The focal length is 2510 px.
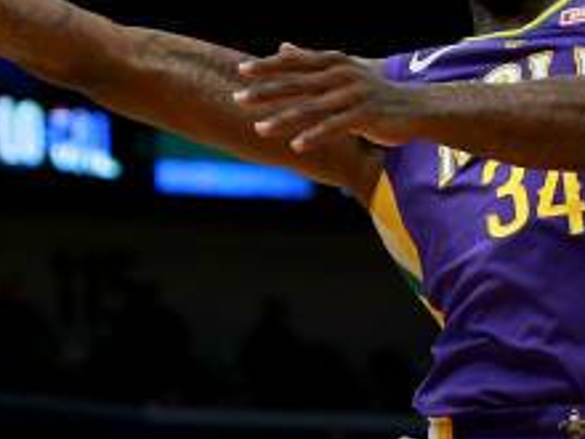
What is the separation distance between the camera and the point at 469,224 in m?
4.79

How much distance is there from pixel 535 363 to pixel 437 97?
681 millimetres

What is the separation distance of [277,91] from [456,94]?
44 cm

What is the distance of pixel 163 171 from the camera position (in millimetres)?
21410

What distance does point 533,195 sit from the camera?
4.74 metres

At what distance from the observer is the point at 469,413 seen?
15.2 ft

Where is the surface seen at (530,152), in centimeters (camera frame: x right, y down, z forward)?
(41, -11, 430)

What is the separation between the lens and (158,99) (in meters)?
4.93

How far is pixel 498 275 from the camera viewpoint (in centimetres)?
467

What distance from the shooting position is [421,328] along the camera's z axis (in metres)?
23.1

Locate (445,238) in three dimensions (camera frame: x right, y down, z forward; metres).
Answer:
(0.29, 0.04, 4.83)

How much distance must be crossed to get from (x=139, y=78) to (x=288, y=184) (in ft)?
56.5

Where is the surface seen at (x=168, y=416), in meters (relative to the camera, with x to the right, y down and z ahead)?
(-0.97, 1.54, 19.82)

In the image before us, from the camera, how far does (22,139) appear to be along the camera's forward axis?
19924 mm

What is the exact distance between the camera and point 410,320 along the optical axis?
23123 mm
